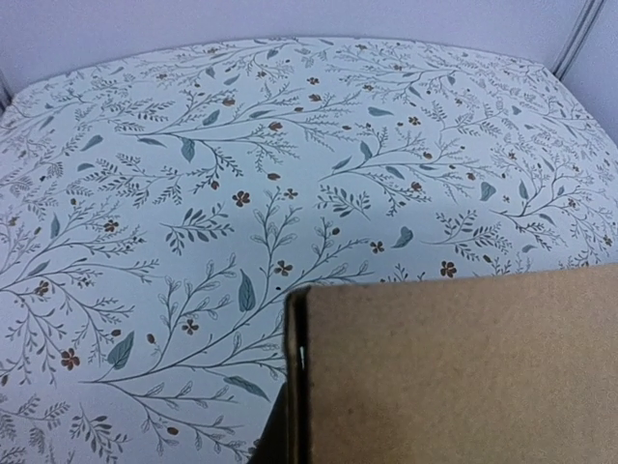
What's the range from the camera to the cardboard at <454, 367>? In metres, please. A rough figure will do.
approximately 0.05 metres
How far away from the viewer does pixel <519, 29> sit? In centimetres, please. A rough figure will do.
approximately 51 centimetres
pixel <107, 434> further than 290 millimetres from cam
no
